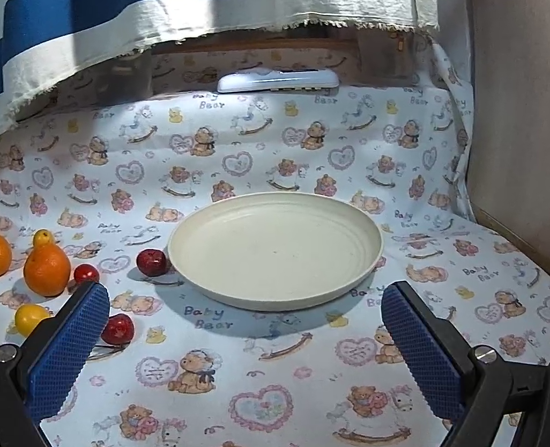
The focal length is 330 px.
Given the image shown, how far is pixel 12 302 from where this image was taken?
9.08 inches

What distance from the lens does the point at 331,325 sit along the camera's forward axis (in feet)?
0.757

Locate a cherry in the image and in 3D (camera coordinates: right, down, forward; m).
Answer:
(118, 329), at (-0.105, 0.075, 0.199)

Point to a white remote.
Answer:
[277,81]

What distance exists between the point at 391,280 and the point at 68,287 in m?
0.293

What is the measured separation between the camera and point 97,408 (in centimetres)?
15.7

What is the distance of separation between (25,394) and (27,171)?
0.416 m

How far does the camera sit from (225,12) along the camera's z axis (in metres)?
0.340

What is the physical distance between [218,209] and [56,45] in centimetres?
25.3

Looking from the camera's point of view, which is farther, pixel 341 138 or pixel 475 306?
pixel 341 138

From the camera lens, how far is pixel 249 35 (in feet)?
1.483

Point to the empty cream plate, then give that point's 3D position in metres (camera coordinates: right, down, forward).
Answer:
[224, 270], at (-0.044, 0.042, 0.287)

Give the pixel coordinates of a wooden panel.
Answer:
[525,39]

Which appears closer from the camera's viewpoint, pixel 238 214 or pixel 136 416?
pixel 136 416

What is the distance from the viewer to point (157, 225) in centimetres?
38.0

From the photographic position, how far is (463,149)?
407 millimetres

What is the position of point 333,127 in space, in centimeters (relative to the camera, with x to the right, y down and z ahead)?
(7.1, -11.3, 37.9)

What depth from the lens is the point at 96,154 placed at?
351 mm

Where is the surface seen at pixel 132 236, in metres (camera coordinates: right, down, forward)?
(-0.164, 0.018, 0.355)

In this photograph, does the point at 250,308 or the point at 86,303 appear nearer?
the point at 86,303

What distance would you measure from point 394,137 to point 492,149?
0.462 ft
